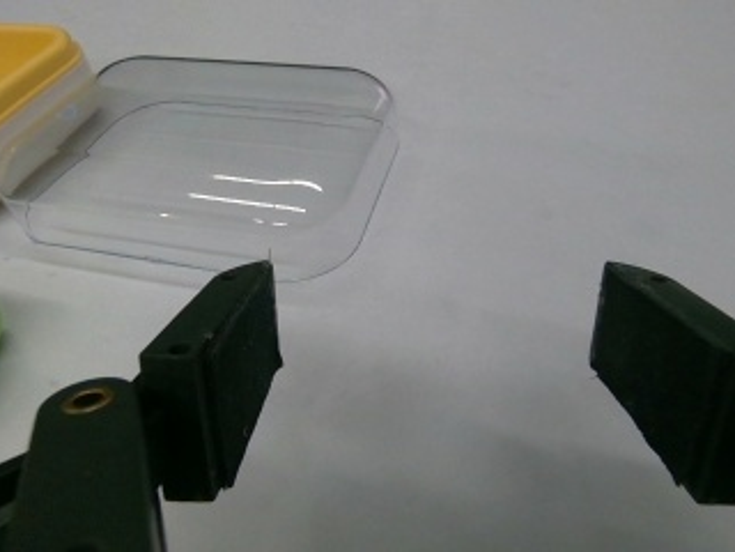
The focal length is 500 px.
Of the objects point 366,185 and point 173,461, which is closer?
point 173,461

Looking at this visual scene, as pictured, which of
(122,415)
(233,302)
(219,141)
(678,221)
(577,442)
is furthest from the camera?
(219,141)

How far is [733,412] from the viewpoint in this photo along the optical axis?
6.4cm

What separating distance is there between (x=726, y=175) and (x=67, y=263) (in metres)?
0.235

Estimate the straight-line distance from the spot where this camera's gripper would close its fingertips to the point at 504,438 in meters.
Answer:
0.039

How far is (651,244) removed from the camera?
6.13 inches

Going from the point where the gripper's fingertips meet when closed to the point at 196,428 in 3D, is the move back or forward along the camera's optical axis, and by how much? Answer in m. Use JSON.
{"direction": "back", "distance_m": 0.044}

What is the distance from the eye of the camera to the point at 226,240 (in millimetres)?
174

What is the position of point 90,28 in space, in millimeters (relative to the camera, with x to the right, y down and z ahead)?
(-166, -149, 306)

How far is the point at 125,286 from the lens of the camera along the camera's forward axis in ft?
0.539

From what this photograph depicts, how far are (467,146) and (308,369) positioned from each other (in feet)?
0.370

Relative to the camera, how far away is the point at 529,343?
13.6 cm

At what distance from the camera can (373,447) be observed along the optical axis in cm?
12.2

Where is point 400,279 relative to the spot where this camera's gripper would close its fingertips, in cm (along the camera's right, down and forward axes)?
(-0.4, -0.5, 4.4)

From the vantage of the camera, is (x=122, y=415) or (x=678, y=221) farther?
(x=678, y=221)

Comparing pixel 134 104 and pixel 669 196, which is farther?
pixel 134 104

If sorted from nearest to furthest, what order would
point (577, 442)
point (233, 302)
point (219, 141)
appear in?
point (233, 302)
point (577, 442)
point (219, 141)

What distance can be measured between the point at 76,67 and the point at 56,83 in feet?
0.046

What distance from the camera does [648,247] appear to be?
15.5cm

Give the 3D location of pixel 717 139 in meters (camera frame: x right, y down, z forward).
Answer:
(0.138, -0.054, 0.188)

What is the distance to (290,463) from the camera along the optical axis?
0.398 ft

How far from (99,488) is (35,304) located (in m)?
0.137

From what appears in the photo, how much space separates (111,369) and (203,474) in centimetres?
9.0

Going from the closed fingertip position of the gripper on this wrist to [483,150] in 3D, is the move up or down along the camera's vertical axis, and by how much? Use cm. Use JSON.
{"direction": "up", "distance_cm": 5.6}

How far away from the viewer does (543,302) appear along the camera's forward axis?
14.5 cm

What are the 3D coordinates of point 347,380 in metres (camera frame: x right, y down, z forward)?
(-0.005, 0.028, 0.134)

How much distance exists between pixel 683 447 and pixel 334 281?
106mm
